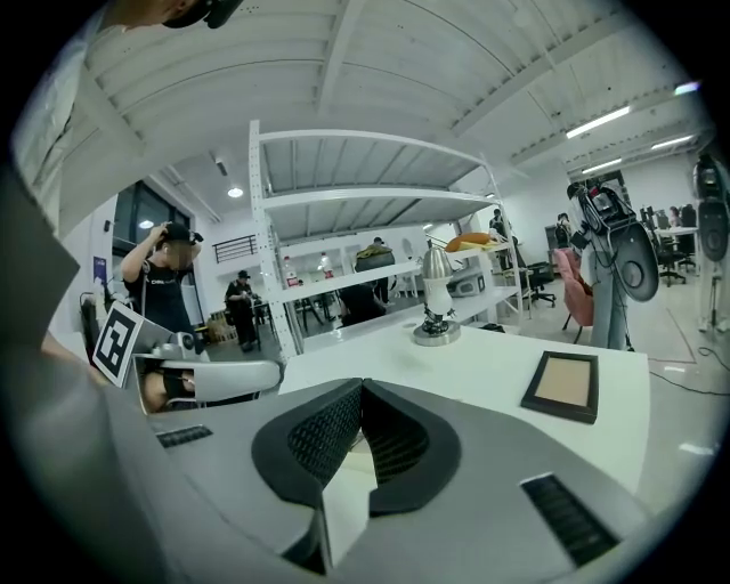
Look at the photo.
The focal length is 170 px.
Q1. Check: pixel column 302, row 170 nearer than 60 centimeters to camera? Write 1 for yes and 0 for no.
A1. 0

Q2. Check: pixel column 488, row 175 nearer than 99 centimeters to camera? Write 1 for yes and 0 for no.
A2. 0

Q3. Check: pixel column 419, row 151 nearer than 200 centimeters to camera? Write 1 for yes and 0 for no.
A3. 1

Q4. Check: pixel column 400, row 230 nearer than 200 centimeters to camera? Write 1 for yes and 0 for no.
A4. 0

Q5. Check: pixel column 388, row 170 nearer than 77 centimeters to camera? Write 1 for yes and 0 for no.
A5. 0

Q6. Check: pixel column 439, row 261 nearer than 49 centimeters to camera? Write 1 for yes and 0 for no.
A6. 1

